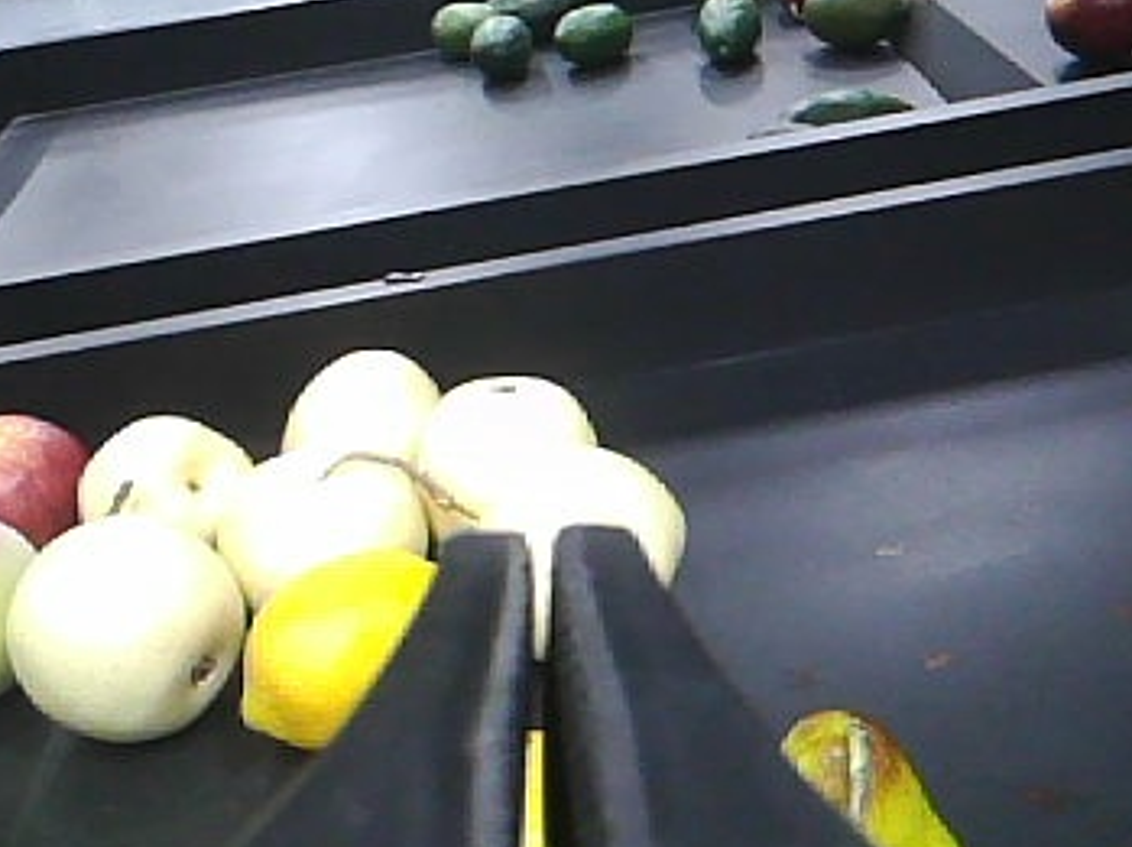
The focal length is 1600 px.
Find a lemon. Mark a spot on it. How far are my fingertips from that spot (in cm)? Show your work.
Where the fingertips would meet: at (526, 650), depth ~ 12.0 cm
Lemon: at (322, 637), depth ~ 57.4 cm
Forward = object depth - fingertip depth = 57.4 - 12.0 = 45.4 cm
Right of the fingertips ~ -7.2 cm
Down from the fingertips ~ 10.8 cm
Straight-line distance = sqrt(forward**2 + right**2 + down**2) = sqrt(45.4**2 + (-7.2)**2 + 10.8**2) = 47.2 cm
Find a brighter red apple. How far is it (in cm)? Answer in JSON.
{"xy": [4, 465], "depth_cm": 72.6}
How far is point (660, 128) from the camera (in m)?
1.26
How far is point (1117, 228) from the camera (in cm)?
85.3
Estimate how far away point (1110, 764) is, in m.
0.53
